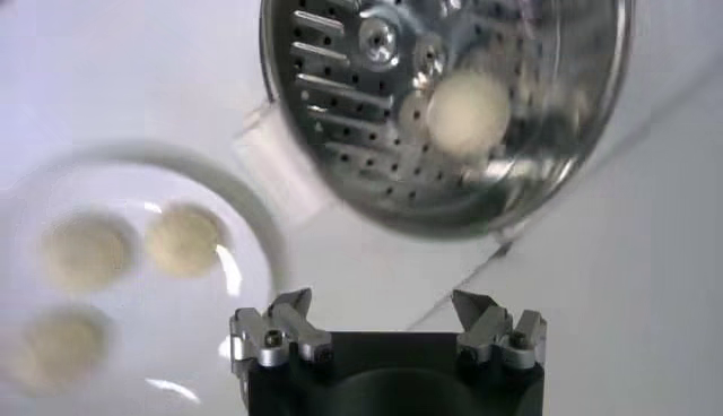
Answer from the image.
[INFO] closer to camera (the spot at column 383, row 276 vs the spot at column 110, row 227): spot at column 110, row 227
[INFO] camera range to the spot at column 54, row 286 (cm): 38
[INFO] the spot at column 342, row 215 distance from viewpoint (cm): 47
[INFO] viewer distance to the spot at column 180, row 260 (cm): 42
[INFO] depth of the spot at column 628, row 348 (cm): 43
[INFO] the spot at column 606, row 366 depth value (cm): 43
[INFO] distance from the spot at column 383, row 276 to the spot at column 110, row 227 (cm): 32
[INFO] straight-line distance the spot at column 606, row 366 to the spot at column 342, row 215 (cm): 36
